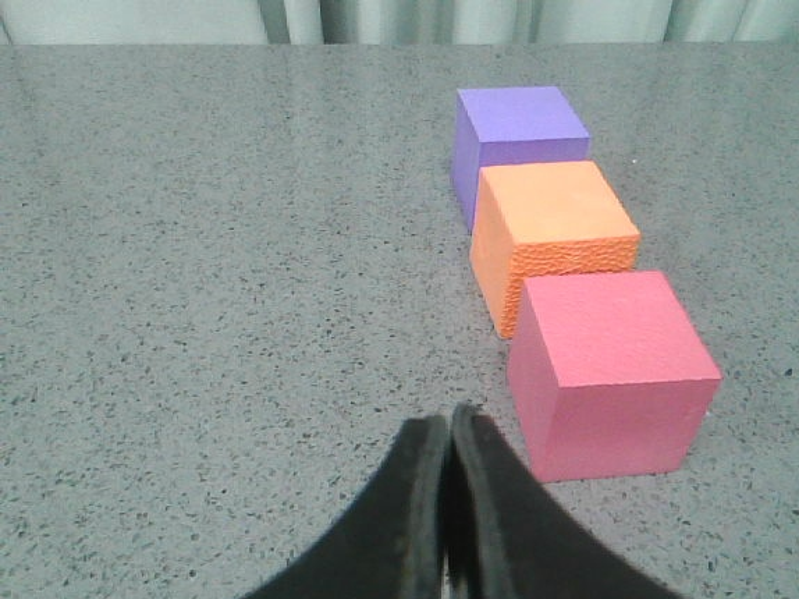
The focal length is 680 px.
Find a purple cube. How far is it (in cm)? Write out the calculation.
Location: (505, 126)
Endpoints: (451, 168), (564, 98)
Size in pixels = √((564 - 451)² + (168 - 98)²) = 133 px
Physical size ≈ 7.7 cm
Depth = focal length × physical size / size in pixels = 680 × 7.7 / 133 = 39.4 cm
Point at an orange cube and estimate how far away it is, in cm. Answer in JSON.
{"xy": [549, 216], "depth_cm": 30.7}
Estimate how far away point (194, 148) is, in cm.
44.4
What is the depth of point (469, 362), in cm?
31.9
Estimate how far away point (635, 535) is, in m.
0.26
